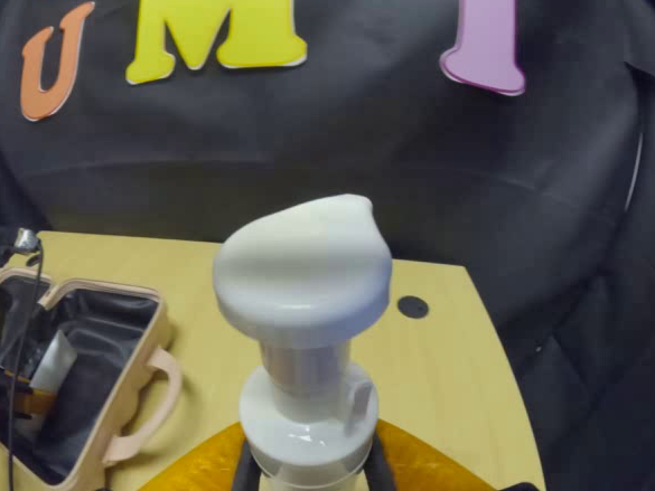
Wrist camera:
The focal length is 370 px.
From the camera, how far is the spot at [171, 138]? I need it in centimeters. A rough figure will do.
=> 63
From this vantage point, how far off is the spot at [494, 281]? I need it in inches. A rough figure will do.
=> 30
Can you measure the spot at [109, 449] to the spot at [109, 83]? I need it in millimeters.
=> 716
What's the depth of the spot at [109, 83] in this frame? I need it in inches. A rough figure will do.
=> 23
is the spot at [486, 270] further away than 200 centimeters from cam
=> No.
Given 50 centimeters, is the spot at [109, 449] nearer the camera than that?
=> Yes.
